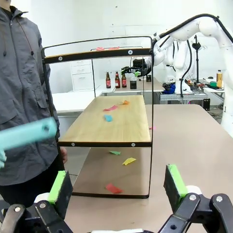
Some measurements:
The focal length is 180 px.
Weighing the surface at (81, 79) against the shelf at (108, 121) for camera distance, the nearer is the shelf at (108, 121).
The estimated depth of the surface at (9, 189) from the camera is fifty centimetres.
The surface at (153, 28) appears at a camera distance of three hundred three centimetres.
